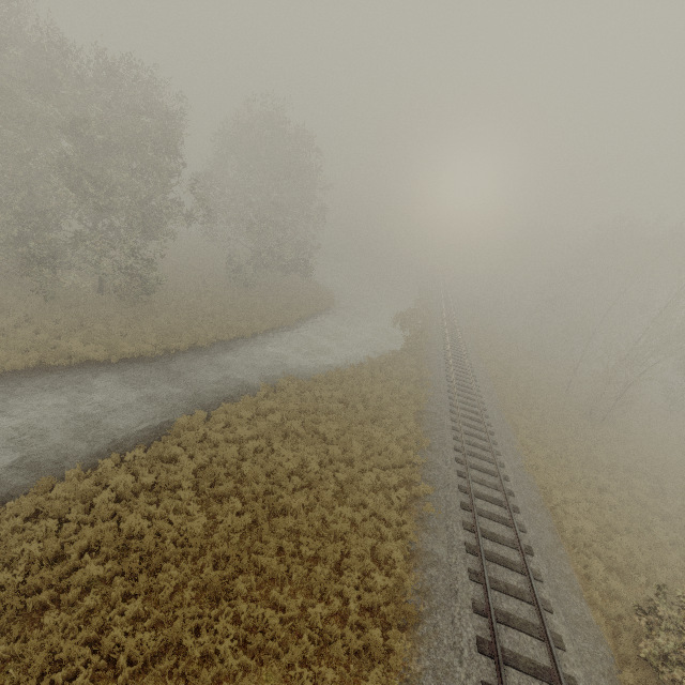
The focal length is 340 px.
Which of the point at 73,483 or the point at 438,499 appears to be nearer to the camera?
the point at 73,483

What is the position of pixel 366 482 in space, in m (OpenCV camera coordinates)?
(0.98, 5.66, 13.88)

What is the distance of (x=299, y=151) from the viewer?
32.5 metres

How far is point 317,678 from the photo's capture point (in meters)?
7.75

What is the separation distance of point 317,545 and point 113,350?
14.8 metres

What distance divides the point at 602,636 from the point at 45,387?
877 inches

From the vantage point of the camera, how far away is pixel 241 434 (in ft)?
47.5

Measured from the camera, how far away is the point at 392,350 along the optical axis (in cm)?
2942

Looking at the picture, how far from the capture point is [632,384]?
24672 mm

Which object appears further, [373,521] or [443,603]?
[373,521]

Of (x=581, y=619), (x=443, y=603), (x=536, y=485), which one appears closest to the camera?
(x=443, y=603)

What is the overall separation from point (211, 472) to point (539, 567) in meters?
11.7

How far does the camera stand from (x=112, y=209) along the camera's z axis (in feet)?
69.5

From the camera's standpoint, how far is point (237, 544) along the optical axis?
10438mm

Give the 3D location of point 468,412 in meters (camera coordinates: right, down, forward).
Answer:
(7.83, 4.36, 21.31)

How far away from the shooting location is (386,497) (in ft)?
44.8

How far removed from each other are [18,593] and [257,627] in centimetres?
553

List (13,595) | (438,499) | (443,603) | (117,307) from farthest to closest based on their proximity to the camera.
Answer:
(117,307) > (438,499) > (443,603) > (13,595)

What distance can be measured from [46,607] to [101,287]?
2229cm

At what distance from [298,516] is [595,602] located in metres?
10.1

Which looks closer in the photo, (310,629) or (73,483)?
(310,629)

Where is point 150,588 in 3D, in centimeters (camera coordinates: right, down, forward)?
(-487, 622, 868)

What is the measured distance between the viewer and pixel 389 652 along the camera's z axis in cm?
872
